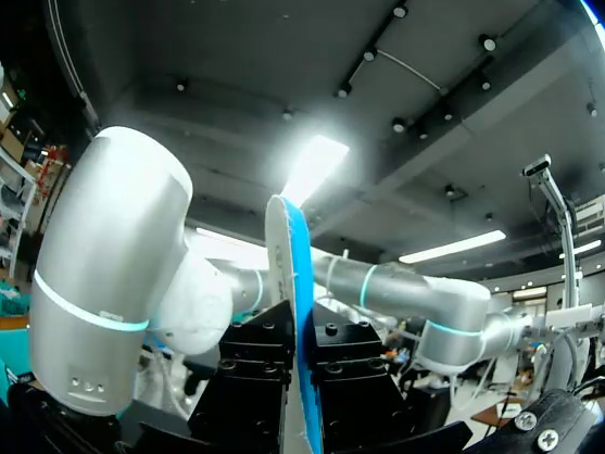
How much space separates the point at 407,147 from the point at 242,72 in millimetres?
1713

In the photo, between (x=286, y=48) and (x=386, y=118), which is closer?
(x=286, y=48)

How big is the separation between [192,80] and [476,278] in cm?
711.3

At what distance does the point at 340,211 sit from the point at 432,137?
5.796ft

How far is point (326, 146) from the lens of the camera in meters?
1.81

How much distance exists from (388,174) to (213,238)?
156.47 inches

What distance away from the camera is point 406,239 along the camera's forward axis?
12.377 ft

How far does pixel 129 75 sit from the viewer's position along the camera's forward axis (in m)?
1.60

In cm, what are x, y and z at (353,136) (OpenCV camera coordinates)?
(52.6, -92.7, 219.1)

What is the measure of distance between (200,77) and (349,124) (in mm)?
1578

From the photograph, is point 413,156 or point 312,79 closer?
point 312,79

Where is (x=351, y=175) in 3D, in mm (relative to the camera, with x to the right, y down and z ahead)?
(608, -638, 2764)

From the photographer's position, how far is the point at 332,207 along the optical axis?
10.975 feet

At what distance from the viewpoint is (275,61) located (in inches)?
60.95

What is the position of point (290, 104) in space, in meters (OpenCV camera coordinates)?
(-0.112, -1.172, 1.986)

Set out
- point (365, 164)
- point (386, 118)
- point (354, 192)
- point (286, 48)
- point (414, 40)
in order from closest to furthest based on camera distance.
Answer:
point (414, 40)
point (286, 48)
point (386, 118)
point (365, 164)
point (354, 192)

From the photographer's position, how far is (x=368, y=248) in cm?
468.5

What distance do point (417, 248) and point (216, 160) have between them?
3.81 m

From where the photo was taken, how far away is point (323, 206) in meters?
3.61

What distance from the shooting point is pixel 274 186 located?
3.31 m

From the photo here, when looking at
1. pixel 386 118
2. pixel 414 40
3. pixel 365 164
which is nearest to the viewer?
pixel 414 40

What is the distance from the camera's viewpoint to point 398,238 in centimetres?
383.2

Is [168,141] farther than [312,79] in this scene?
Yes
